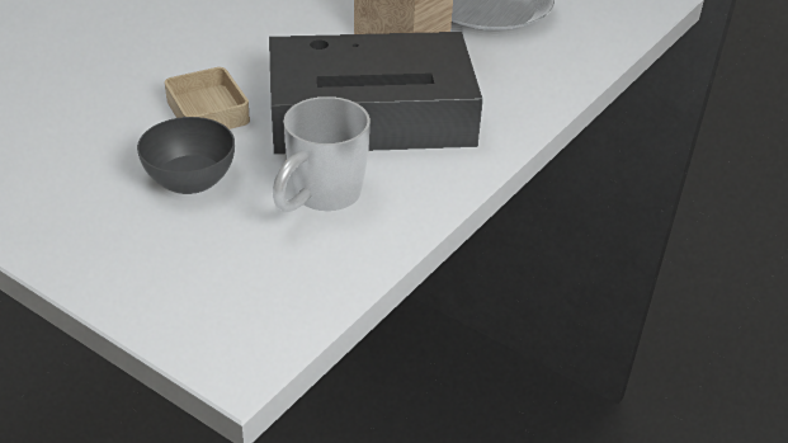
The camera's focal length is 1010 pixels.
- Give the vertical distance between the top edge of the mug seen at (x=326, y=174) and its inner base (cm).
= 6.8
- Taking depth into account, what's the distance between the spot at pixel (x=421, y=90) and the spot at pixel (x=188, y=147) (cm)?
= 21.5
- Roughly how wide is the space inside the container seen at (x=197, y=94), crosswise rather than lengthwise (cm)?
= 5.6
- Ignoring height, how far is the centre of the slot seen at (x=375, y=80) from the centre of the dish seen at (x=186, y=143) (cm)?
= 18.0
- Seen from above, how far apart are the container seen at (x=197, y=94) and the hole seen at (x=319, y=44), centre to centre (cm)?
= 11.2
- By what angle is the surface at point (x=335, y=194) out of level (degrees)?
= 82
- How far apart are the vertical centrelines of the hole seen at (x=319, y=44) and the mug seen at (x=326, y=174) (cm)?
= 15.7
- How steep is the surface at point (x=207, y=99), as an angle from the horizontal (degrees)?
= 0
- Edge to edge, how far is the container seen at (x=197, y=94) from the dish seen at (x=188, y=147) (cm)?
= 2.0
